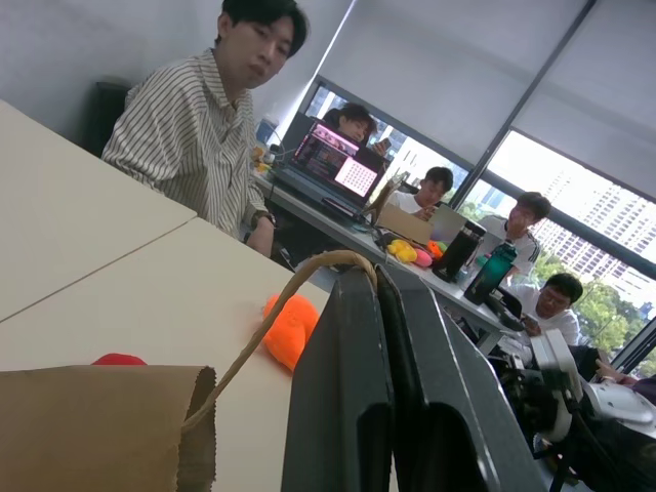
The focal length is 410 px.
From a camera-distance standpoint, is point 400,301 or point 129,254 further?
point 129,254

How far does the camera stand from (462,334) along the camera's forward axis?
7.0cm

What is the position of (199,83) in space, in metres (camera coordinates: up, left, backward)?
(0.347, 0.269, -0.844)

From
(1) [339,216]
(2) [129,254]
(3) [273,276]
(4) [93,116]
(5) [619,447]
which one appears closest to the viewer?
(5) [619,447]

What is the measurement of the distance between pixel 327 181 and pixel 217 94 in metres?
0.569

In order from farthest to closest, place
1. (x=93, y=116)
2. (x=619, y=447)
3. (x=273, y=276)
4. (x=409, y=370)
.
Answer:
1. (x=93, y=116)
2. (x=273, y=276)
3. (x=619, y=447)
4. (x=409, y=370)

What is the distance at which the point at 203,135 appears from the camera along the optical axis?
0.869 m

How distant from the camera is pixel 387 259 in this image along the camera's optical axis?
4.077 ft

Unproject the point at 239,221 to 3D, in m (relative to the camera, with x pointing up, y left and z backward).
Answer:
(0.068, 0.228, -1.045)

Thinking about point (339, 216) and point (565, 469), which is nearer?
point (565, 469)

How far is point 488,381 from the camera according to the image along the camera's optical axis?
0.208 feet

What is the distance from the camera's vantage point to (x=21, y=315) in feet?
1.035

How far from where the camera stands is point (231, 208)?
3.322ft

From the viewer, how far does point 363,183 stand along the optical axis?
1.387 metres

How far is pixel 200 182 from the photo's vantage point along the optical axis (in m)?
0.902

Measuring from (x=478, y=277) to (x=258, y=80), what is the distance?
0.858 meters

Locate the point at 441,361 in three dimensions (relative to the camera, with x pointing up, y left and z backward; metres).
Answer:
(-0.018, -0.018, -0.063)

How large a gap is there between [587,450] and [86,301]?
0.440 m

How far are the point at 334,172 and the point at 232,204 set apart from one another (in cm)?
47.1

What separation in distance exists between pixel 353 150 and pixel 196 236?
2.869 feet

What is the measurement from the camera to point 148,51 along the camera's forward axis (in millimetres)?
928

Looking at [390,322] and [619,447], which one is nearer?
[390,322]
